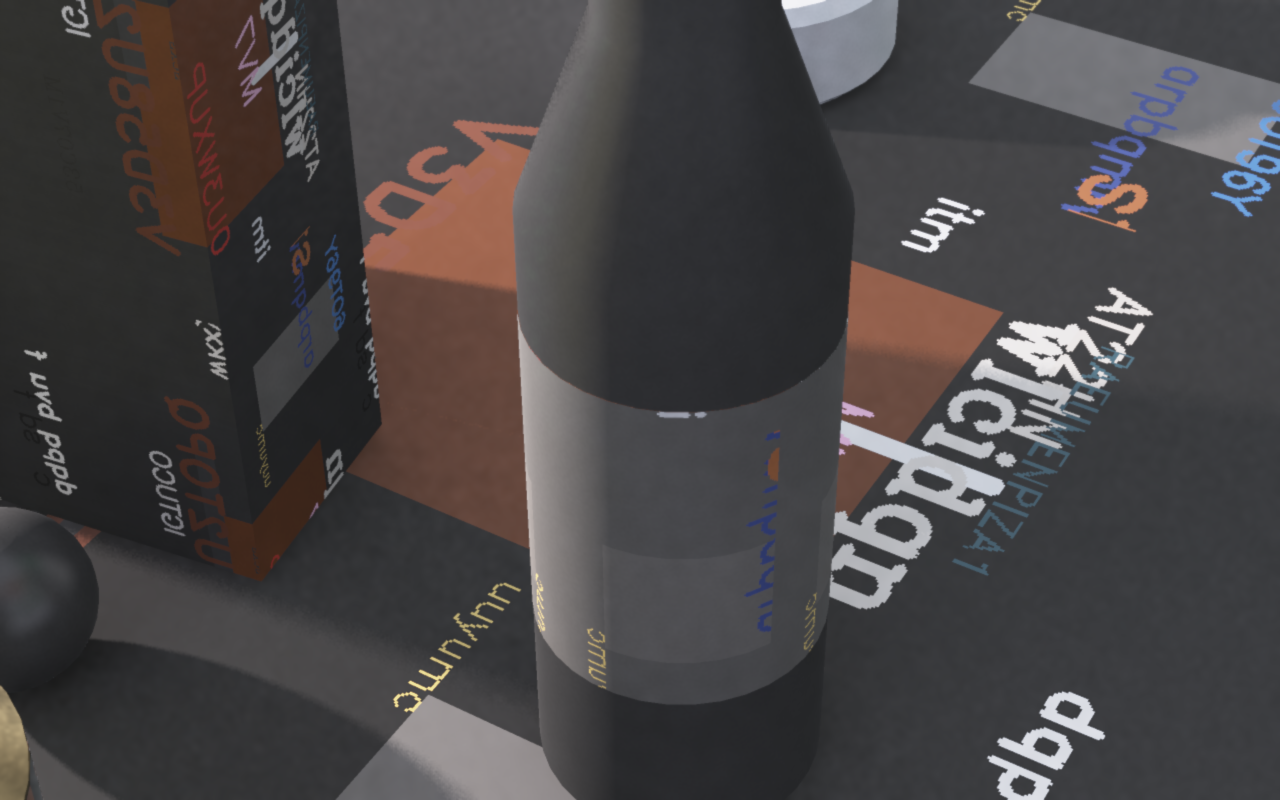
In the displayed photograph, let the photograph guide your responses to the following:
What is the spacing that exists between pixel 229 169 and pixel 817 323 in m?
0.136

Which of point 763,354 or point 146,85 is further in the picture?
point 146,85

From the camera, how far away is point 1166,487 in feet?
1.800

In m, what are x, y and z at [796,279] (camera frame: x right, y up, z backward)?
(0.026, 0.020, -0.385)

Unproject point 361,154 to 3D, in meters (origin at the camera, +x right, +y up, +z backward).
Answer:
(-0.079, 0.070, -0.656)

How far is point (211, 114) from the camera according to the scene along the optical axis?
1.481ft

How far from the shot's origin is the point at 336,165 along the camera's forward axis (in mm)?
508

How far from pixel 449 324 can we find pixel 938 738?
0.181 meters

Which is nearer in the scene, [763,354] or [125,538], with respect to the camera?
[763,354]

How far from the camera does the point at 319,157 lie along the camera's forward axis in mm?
499

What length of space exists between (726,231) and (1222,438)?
0.228m

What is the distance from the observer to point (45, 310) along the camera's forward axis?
49.6 centimetres

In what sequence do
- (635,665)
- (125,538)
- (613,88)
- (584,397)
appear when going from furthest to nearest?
1. (125,538)
2. (635,665)
3. (584,397)
4. (613,88)

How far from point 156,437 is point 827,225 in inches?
7.35

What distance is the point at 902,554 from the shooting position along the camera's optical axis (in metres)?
0.532

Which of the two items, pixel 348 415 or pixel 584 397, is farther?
pixel 348 415

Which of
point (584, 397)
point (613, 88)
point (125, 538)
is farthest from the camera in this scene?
point (125, 538)

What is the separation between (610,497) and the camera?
413mm

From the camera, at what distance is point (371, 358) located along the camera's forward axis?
0.551m

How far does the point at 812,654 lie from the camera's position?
1.502 feet

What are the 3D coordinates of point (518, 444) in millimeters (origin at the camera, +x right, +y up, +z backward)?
(-30, -11, -562)

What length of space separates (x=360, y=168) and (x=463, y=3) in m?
0.092

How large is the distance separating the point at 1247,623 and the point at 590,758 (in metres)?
0.156
